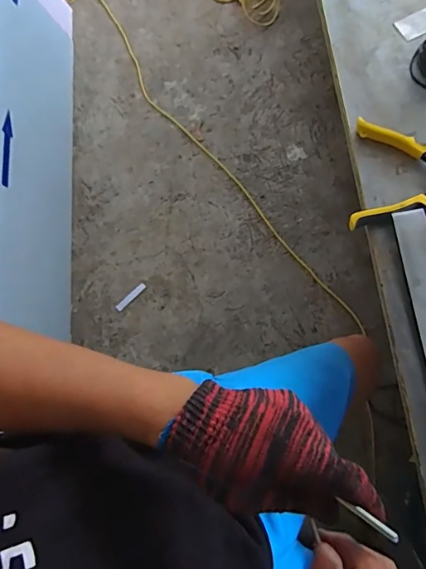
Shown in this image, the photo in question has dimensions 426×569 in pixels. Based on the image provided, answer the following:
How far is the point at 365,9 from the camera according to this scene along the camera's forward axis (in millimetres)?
676

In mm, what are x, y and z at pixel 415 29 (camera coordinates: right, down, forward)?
(301, -380, 649)

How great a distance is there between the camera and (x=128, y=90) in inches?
63.60

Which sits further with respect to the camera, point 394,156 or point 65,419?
point 394,156

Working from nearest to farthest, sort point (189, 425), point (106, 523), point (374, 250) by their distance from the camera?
point (189, 425), point (106, 523), point (374, 250)

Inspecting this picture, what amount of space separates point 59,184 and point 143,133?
1.042ft

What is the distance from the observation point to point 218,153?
4.973ft

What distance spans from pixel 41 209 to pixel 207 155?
0.514m

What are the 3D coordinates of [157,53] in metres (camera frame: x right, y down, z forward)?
(-0.184, -0.793, 1.628)

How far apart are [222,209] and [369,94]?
0.825 m

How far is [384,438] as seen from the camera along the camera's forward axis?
46.90 inches

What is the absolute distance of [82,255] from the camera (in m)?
1.491

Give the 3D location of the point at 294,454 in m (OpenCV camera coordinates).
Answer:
(0.054, 0.110, 0.305)

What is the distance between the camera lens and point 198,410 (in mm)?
341

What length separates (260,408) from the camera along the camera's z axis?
1.115 feet

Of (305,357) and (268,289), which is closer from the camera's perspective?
(305,357)

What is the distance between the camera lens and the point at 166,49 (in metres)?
1.627

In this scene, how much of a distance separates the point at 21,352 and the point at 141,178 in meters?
1.211

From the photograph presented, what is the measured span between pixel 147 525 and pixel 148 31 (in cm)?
167.8

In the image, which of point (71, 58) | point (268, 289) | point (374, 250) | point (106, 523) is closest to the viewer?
point (106, 523)

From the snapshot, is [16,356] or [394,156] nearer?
[16,356]

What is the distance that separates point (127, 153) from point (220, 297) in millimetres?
577

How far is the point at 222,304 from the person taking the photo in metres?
1.372
